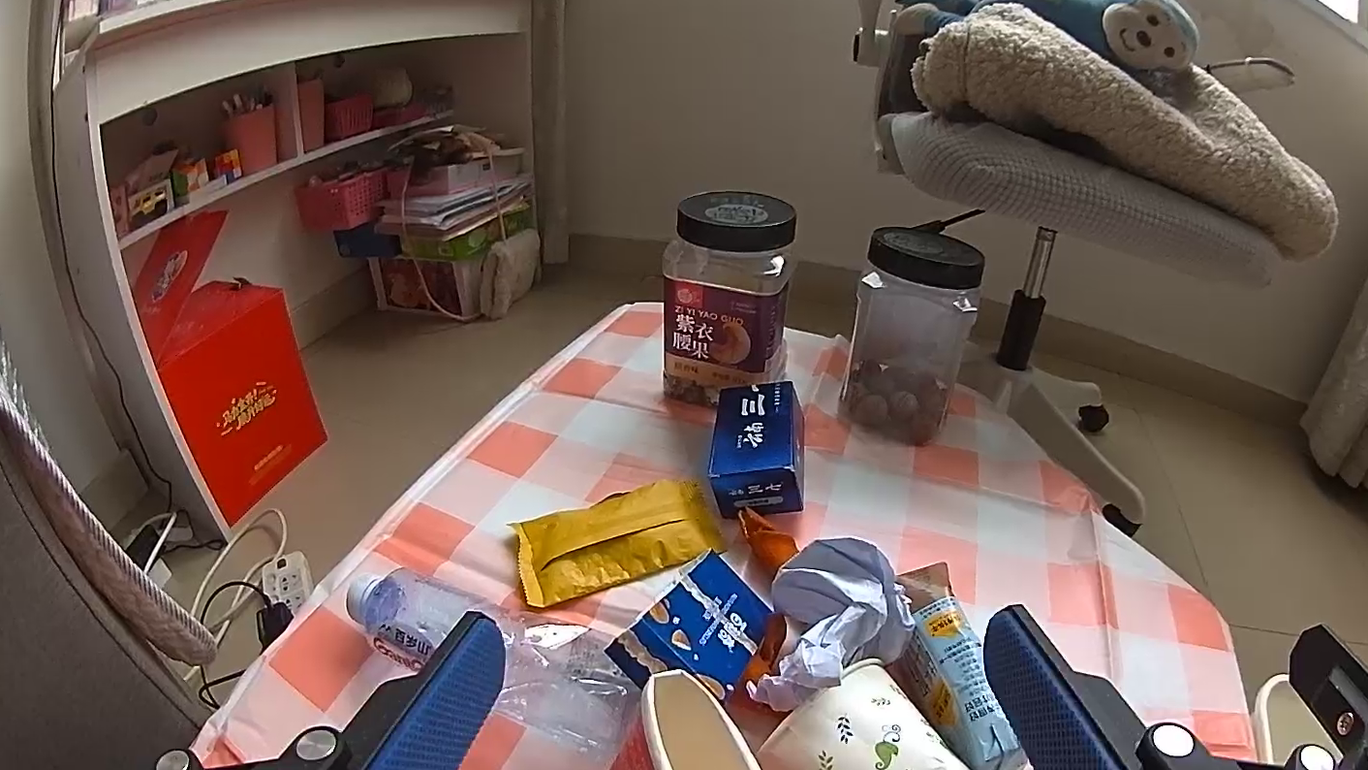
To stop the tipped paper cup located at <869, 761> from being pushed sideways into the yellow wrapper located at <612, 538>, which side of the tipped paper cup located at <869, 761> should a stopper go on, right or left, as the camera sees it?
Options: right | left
left
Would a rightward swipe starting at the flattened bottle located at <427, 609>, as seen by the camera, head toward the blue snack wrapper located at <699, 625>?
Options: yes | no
yes
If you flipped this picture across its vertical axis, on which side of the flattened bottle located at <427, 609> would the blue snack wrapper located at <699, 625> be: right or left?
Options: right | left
left
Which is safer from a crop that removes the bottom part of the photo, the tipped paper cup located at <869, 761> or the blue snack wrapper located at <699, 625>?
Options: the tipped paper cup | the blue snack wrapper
the blue snack wrapper
